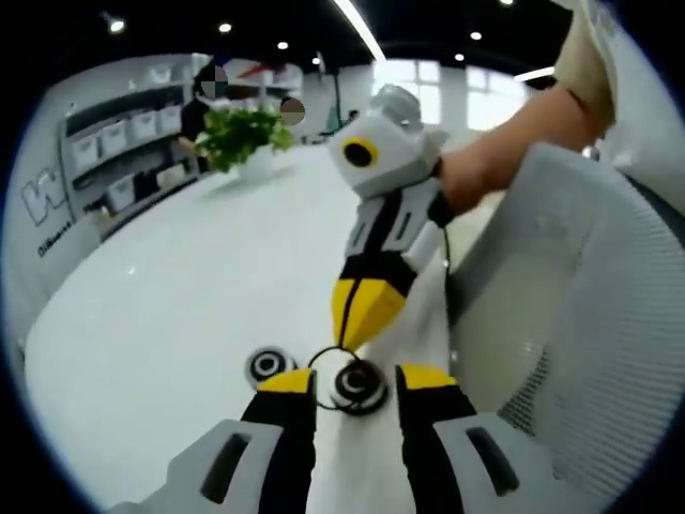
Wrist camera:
1. I'd like to know which is nearer the camera: the point at (465, 299) or the point at (247, 103).
Options: the point at (465, 299) | the point at (247, 103)
the point at (465, 299)
2. Depth-wise, which is further back, the point at (349, 88) or the point at (422, 307)?
Options: the point at (422, 307) | the point at (349, 88)
the point at (349, 88)
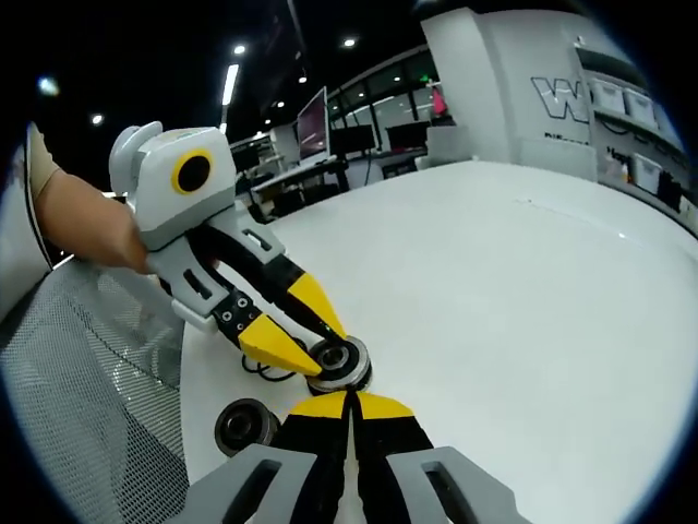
3. I'd like to know which is nearer the camera: the point at (508, 292) or the point at (517, 128).
Options: the point at (508, 292) | the point at (517, 128)
the point at (508, 292)
4. Depth-wise, which is further back, the point at (345, 297) or the point at (260, 266)?
Options: the point at (260, 266) | the point at (345, 297)
the point at (345, 297)
